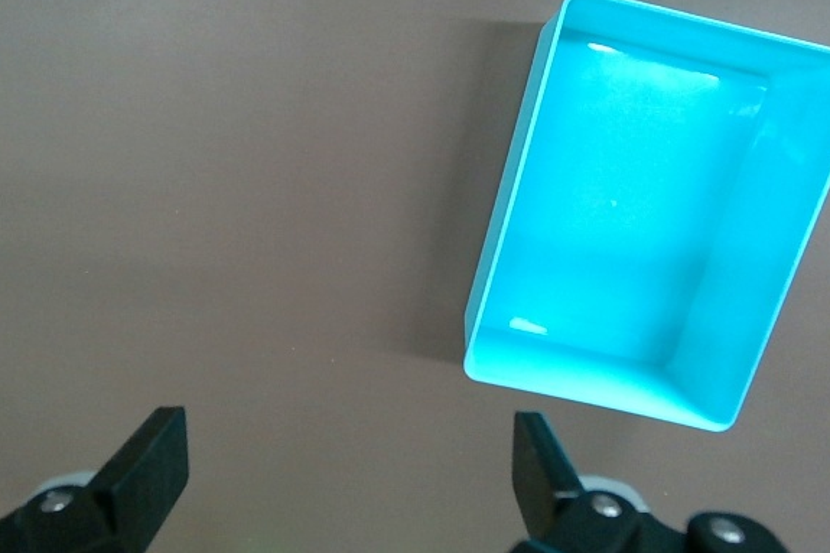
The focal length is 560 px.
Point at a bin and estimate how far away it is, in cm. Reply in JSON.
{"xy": [739, 292], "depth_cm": 50.0}
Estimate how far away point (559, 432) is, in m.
0.593
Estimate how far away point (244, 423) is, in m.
0.599
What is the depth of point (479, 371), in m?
0.472
